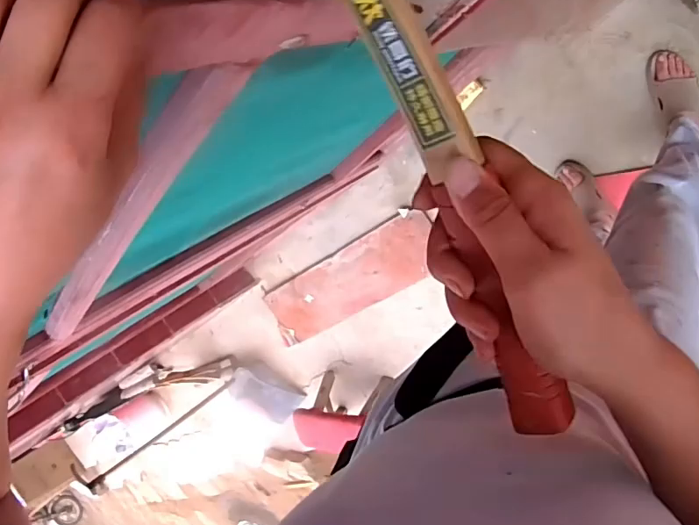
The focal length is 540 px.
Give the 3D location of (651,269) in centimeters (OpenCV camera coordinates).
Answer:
(34.7, 0.7, 54.5)

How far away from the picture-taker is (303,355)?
1937 millimetres

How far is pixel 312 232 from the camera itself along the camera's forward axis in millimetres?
1702

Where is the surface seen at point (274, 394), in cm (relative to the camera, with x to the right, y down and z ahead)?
(-28.8, 52.2, 207.5)

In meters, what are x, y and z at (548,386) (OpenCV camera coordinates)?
(0.094, 0.056, 0.235)

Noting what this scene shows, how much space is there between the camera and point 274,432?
6.811 feet

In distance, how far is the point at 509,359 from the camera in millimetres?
241

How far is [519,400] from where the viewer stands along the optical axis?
0.245 m

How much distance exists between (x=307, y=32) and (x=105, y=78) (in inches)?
8.09

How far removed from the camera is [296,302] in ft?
6.064

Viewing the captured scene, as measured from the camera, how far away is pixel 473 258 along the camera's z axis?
0.232 m

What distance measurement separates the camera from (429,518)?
0.218m

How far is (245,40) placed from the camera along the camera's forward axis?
0.267 metres
